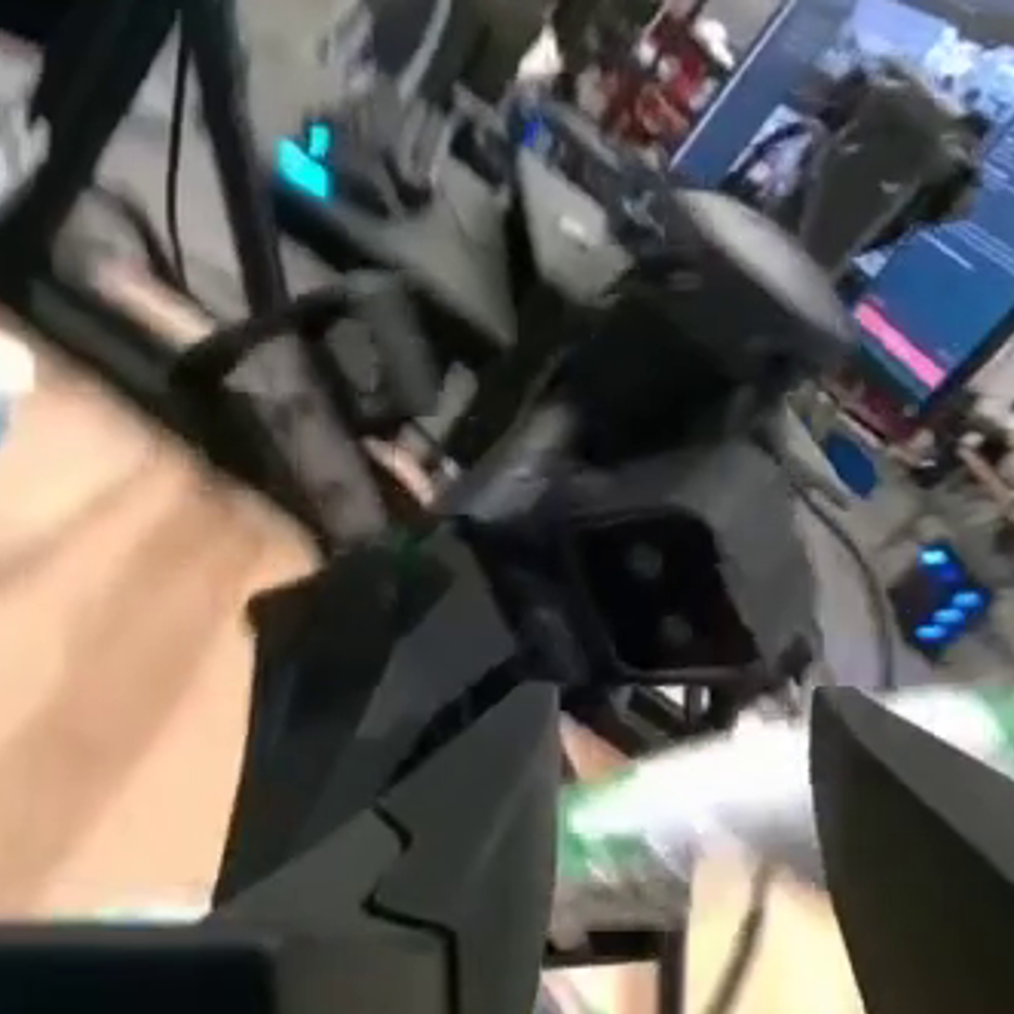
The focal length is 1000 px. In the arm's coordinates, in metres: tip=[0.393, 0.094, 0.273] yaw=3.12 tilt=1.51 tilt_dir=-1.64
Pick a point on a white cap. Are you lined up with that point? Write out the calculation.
White cap: pixel (1, 356)
Spot straight below the gripper: below the image
Error right in the image: about -0.181 m
Error up in the image: about 0.312 m
Image right, in the arm's axes = (cos(yaw), sin(yaw)) = (cos(3.12), sin(3.12)) = (-1.000, 0.022)
Image up, in the arm's axes = (-sin(yaw), cos(yaw)) = (-0.022, -1.000)
Move = error right * image right + error up * image up = -0.181 * (-1.000, 0.022) + 0.312 * (-0.022, -1.000) = (0.174, -0.316) m
Target = tip + move = (0.393, 0.094) + (0.174, -0.316) = (0.567, -0.222) m
Length of the move = sqrt(0.174^2 + (-0.316)^2) = 0.361 m
Lined up (within 0.02 m)? 0.361 >= 0.02, so no
